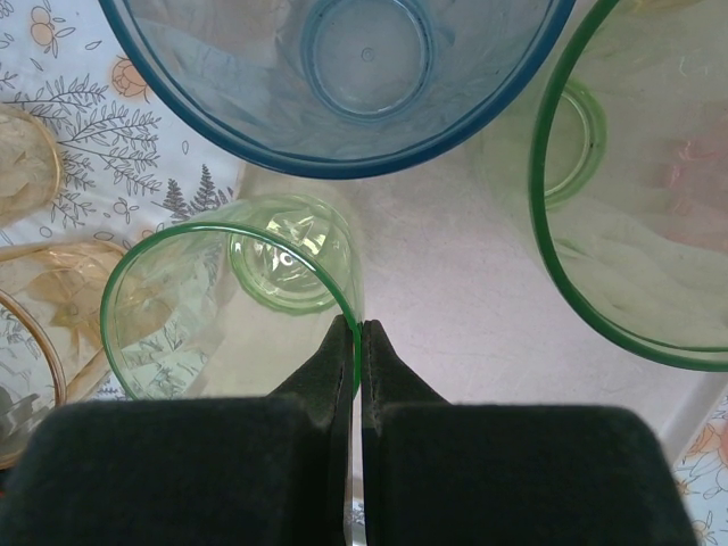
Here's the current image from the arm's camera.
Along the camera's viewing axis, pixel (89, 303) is 7.4 in out.
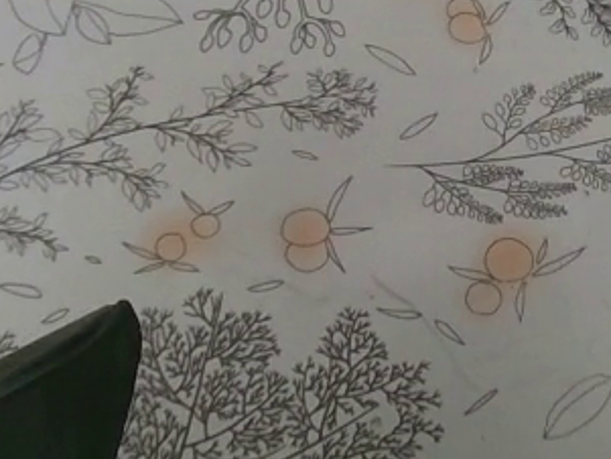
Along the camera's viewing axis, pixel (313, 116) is 7.6 in out.
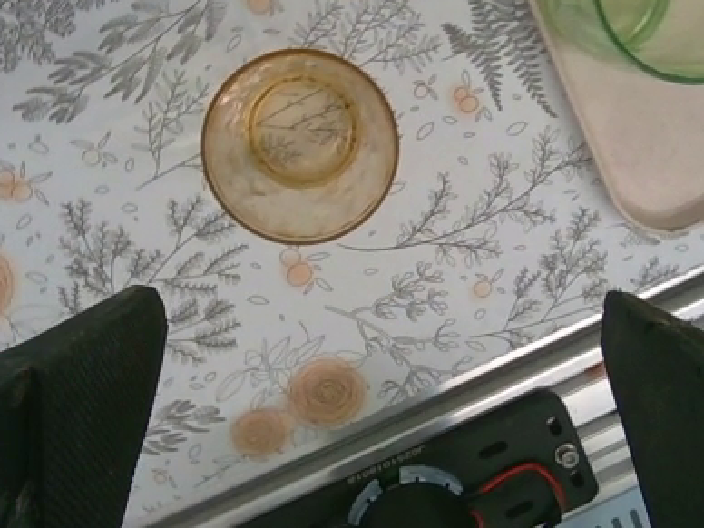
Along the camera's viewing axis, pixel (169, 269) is 13.9 in out.
